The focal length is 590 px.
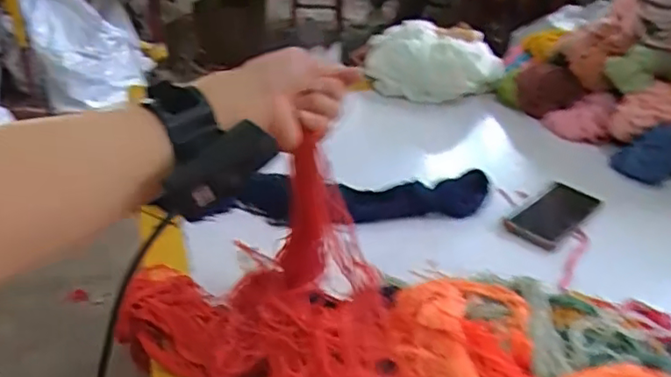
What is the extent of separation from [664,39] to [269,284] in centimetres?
79.0

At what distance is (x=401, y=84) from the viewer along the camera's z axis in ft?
3.68

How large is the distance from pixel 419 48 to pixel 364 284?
648 millimetres

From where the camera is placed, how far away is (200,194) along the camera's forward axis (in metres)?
0.34

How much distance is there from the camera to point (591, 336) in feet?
1.53

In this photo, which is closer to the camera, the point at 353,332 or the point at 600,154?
the point at 353,332

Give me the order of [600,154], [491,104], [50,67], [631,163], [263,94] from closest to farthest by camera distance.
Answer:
[263,94], [631,163], [600,154], [491,104], [50,67]

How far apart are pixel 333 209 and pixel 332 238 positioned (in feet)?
0.35

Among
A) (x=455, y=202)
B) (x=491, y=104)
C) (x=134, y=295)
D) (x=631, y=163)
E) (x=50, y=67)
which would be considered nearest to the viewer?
(x=134, y=295)

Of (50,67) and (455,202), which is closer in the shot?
(455,202)

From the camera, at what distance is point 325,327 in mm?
468

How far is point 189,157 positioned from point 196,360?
22.0 centimetres

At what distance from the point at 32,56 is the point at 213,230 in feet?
6.33

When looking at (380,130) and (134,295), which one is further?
(380,130)

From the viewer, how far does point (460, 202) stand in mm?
767

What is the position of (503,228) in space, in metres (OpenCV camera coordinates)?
(0.216, 0.052, 0.763)

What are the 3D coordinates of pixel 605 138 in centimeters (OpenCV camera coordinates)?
(45.1, -8.2, 99.7)

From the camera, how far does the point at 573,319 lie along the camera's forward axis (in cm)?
48.1

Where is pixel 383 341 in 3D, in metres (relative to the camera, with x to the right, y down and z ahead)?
(0.039, 0.125, 0.475)

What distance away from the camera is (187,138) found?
38.0 cm

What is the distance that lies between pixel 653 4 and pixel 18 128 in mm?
970

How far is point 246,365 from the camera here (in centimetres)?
44.9

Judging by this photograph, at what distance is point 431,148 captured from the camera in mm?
1077
